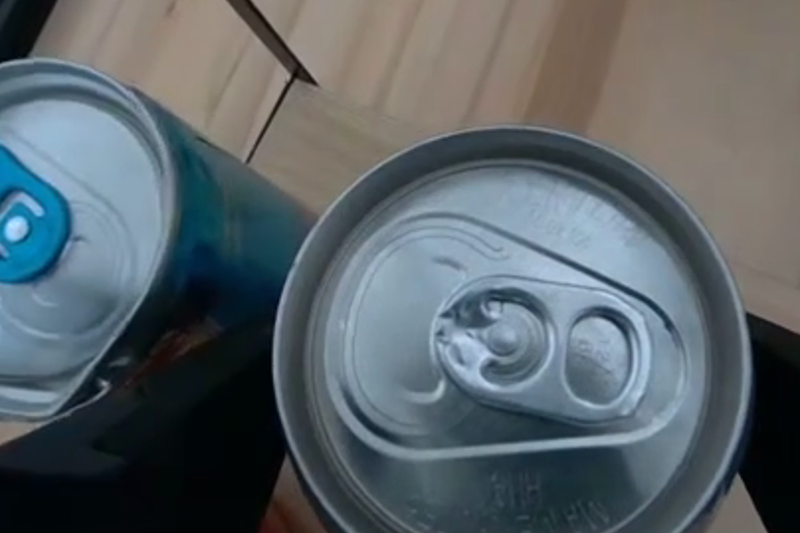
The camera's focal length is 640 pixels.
Does the blue-tabbed can near (10, 234) sit on the left-hand side of the gripper in this picture? True or false?

true

Operator here: in the gripper camera, should I jog up or down to aim at the blue-tabbed can near (10, 234)?

up

